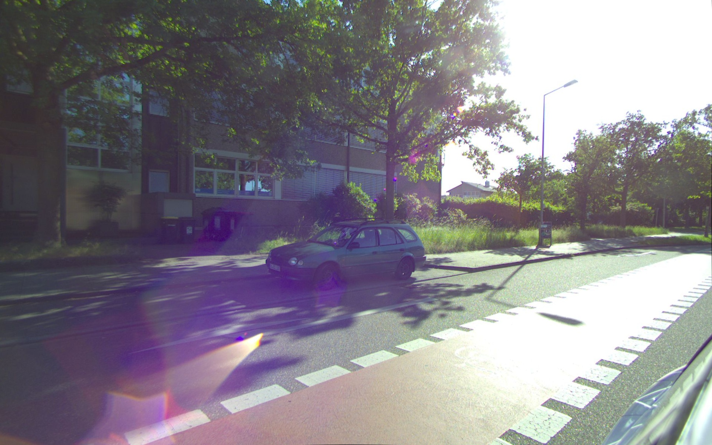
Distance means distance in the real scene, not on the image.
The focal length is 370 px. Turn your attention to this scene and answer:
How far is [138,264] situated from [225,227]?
24.1ft

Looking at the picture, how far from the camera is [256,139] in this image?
425 inches

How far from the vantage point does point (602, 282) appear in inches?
353

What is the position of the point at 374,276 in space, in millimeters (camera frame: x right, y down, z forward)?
(591, 1426, 9404)

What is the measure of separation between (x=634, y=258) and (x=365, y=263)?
1237 centimetres

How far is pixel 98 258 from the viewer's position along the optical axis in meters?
8.88

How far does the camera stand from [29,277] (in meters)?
7.37

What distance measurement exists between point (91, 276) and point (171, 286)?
1.78 m

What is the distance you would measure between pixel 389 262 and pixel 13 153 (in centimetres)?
1615

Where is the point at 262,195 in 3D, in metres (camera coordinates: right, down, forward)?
(-5.17, -1.29, 21.49)

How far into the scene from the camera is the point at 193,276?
26.7ft

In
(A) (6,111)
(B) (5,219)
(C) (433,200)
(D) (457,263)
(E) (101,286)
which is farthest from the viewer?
(C) (433,200)

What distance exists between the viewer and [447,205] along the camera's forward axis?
31.4m

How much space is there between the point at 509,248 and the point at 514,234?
5.58 meters

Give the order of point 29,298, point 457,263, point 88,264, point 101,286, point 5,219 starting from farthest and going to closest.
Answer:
point 5,219 > point 457,263 > point 88,264 > point 101,286 > point 29,298

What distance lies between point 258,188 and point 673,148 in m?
39.6

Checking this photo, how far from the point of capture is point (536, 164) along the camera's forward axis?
22.8m

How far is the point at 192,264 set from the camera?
31.1 ft

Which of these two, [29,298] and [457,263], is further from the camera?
[457,263]

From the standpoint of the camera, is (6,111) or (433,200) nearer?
(6,111)

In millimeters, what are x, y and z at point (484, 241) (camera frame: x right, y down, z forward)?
(6273, 1059, 17377)

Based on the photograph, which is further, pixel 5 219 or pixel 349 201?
pixel 349 201

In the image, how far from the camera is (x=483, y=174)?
62.3 feet
